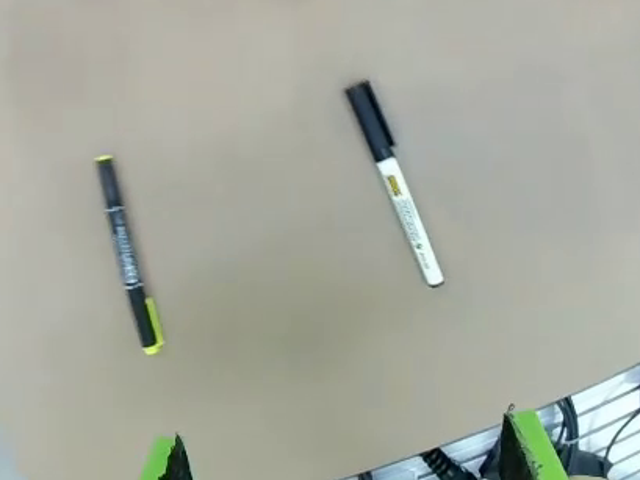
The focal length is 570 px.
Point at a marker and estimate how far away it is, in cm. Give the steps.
Location: (360, 94)
Endpoints: (356, 84), (440, 284)
Apparent span = sqrt((440 - 356)^2 + (284 - 84)^2) = 217 px
Actual span ≈ 13.6 cm
Depth = focal length * actual span / apparent span = 570 * 13.6 / 217 = 35.7 cm
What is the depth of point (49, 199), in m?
0.350
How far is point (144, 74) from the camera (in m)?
0.332
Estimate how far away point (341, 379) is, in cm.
37.6
